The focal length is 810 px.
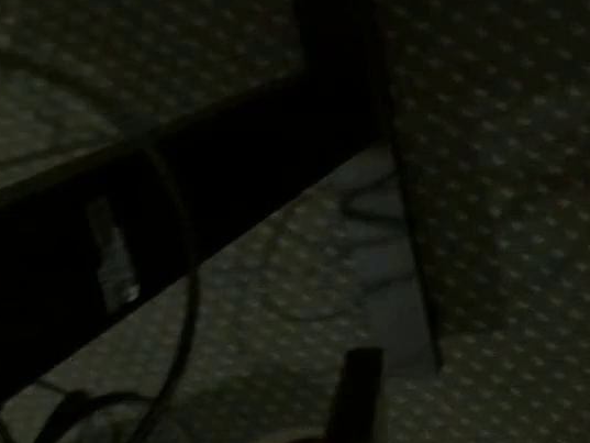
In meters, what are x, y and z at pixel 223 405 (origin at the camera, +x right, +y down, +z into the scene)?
(-0.095, 0.250, 1.120)

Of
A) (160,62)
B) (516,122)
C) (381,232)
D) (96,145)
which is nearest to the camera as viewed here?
(516,122)

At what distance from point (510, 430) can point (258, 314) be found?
34.6 centimetres

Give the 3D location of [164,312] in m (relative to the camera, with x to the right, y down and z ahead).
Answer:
(-0.166, 0.121, 1.104)

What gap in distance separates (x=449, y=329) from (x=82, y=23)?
547 mm

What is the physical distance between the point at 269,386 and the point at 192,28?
453mm

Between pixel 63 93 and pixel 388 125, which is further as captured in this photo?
pixel 63 93

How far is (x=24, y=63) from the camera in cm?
106.3

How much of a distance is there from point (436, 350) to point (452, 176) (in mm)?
210

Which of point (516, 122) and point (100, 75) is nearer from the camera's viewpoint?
point (516, 122)

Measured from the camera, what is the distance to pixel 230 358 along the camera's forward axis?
3.568 ft

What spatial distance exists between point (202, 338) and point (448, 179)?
1.370ft

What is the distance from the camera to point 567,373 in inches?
34.56

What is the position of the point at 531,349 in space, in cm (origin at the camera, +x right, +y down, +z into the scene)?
(26.8, 14.5, 88.7)

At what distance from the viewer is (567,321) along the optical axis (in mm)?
856

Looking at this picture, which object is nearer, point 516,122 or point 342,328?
point 516,122

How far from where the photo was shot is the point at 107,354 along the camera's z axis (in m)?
1.17

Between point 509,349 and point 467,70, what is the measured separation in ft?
1.05

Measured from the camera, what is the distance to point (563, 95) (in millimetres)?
778

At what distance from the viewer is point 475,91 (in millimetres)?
818

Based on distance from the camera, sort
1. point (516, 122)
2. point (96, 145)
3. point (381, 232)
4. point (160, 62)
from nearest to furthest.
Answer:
1. point (516, 122)
2. point (381, 232)
3. point (160, 62)
4. point (96, 145)

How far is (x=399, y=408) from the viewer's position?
995 millimetres

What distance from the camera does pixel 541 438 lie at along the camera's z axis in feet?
3.02
